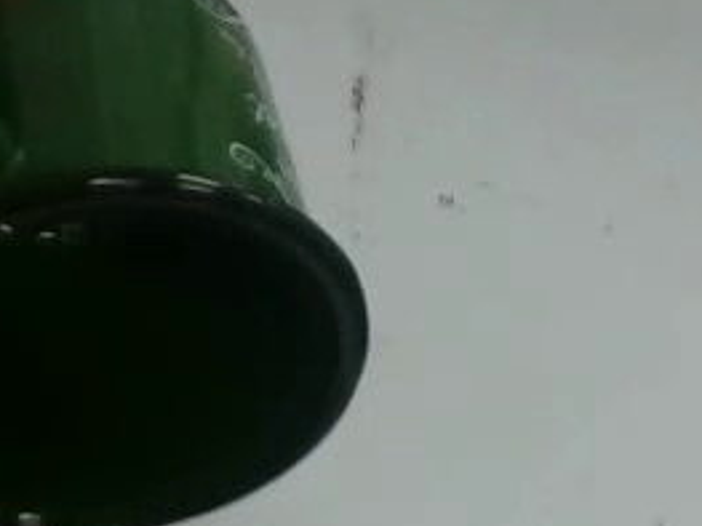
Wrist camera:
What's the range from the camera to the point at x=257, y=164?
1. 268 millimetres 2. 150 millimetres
1
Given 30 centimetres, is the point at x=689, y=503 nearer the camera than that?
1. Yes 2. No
2
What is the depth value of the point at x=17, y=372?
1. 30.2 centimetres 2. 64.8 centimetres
1
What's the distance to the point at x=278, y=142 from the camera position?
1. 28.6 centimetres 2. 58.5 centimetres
1
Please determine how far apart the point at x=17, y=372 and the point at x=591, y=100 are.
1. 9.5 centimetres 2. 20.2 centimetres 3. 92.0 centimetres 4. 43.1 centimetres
4
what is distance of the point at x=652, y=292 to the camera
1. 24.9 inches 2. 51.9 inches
1
